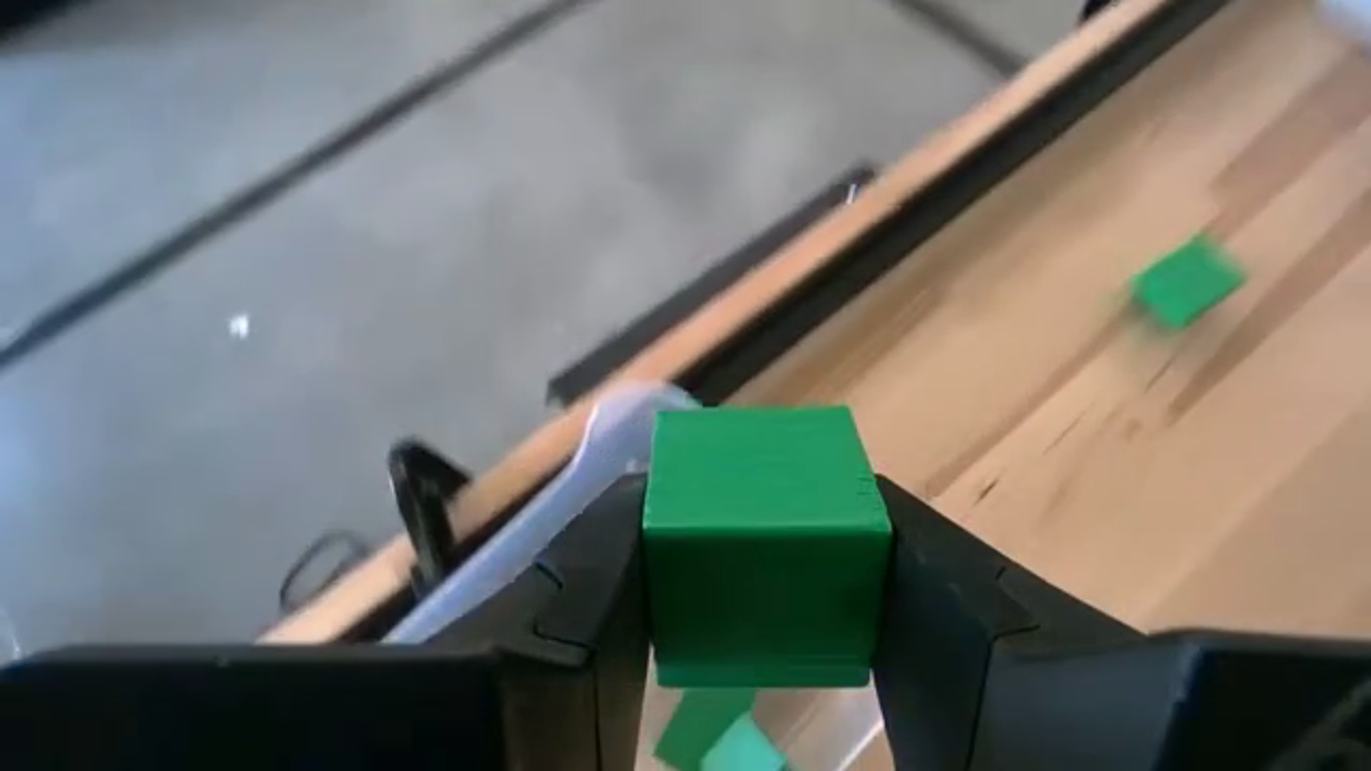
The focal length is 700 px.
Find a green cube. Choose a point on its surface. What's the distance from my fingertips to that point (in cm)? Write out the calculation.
Where the fingertips would meet: at (754, 513), depth ≈ 11.0 cm
Green cube: at (765, 534), depth ≈ 8.4 cm
Ahead = object depth - fingertip depth = 8.4 - 11.0 = -2.6 cm
Right of the fingertips ≈ -0.1 cm
Down from the fingertips ≈ -0.2 cm
Distance = √(ahead² + right² + down²) = √((-2.6)² + (-0.1)² + (-0.2)²) = 2.6 cm
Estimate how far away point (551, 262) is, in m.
1.43
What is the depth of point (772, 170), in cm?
146.1
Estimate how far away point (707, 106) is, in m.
1.55
